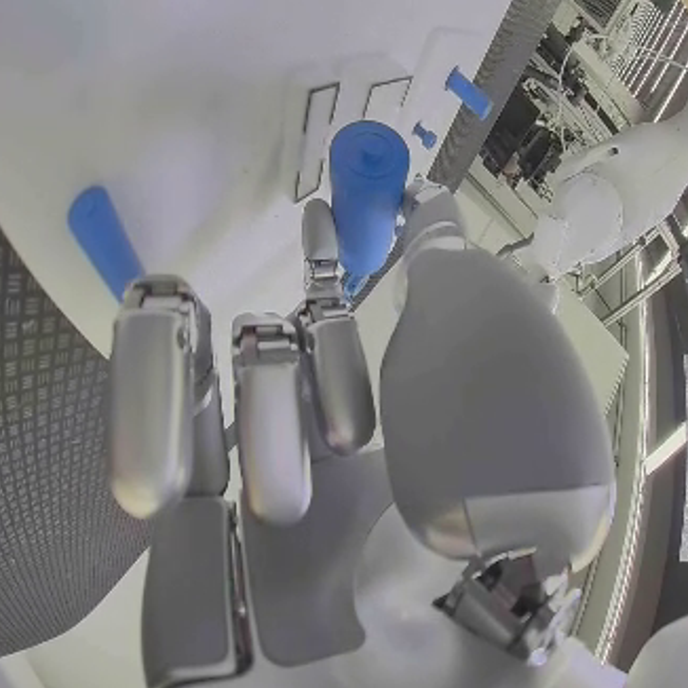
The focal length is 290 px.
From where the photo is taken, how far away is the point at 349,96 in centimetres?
10.9

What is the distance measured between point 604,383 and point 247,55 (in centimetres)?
163.1

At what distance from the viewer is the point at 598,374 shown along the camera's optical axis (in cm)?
101.9

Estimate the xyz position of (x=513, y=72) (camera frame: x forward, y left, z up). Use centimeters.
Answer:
(35.0, -30.7, 39.3)

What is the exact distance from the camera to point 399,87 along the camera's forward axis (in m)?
0.123

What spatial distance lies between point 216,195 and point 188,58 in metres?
0.053

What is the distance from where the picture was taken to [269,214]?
0.150 metres

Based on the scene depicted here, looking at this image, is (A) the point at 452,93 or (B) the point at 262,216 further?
(A) the point at 452,93

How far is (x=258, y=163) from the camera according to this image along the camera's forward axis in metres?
0.117

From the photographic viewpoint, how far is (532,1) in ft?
0.632

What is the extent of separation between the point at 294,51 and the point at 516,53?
1.474ft

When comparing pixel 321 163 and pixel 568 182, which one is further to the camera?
pixel 568 182

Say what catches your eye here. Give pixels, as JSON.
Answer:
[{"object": "slim blue peg", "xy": [102, 239]}]

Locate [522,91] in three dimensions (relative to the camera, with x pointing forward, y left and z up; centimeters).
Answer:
(109.9, -99.4, 112.0)

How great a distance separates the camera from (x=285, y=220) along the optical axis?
0.548 feet

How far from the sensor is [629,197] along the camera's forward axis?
0.629 feet

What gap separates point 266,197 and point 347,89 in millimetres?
61

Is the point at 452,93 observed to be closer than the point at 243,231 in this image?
No
